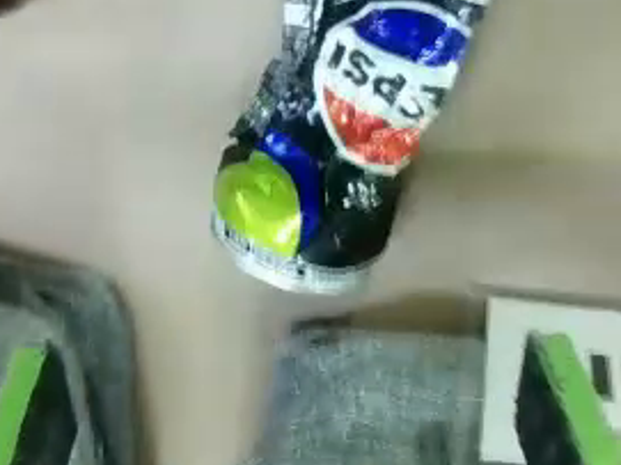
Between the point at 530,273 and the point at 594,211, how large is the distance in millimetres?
32

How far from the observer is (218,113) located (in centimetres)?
28.3

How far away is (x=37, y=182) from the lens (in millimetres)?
307

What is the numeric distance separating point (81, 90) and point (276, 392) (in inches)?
5.05

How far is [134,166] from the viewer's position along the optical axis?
0.296 meters

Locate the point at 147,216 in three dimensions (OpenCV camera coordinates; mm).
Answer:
(-60, -6, 303)

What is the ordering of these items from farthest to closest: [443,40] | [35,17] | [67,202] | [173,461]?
[173,461] > [67,202] > [35,17] > [443,40]

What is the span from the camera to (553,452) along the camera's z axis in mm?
129

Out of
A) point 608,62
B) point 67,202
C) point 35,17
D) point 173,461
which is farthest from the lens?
point 173,461

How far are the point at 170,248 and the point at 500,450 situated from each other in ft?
0.469

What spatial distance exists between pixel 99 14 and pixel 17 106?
5.1 cm

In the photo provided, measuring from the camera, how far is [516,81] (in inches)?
10.23

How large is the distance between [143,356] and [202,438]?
0.145 feet

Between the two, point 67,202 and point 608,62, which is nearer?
point 608,62

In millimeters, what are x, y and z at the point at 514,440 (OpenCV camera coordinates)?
(60, 62, 234)

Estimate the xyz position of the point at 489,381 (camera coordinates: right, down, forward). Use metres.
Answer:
(0.056, 0.047, 0.254)

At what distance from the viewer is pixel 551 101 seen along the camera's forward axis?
26.0 cm

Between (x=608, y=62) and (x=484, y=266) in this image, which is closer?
(x=608, y=62)

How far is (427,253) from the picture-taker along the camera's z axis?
288mm

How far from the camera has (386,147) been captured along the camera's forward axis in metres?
0.229

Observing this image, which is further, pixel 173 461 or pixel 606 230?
pixel 173 461

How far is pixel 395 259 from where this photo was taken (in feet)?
0.956
